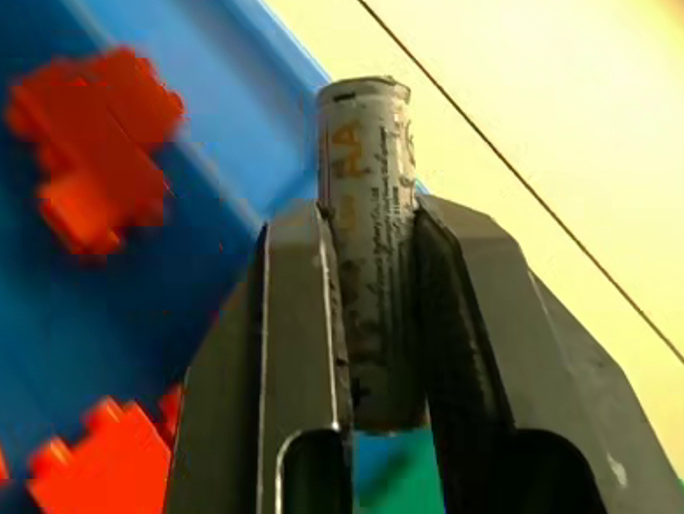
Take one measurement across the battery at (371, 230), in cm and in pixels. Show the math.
Actual size ≈ 4.8 cm
Edge pixels: (358, 78), (390, 430)
Size in the image = √((390 − 358)² + (430 − 78)²) = 353 px
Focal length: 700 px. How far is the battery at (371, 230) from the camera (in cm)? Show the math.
Distance = focal length × actual size / size in the image = 700 × 4.8 / 353 = 9.5 cm
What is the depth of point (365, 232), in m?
0.089
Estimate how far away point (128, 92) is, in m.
0.197
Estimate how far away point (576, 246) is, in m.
0.259
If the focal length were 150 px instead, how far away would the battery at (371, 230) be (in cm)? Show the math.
Distance = focal length × actual size / size in the image = 150 × 4.8 / 353 = 2.0 cm
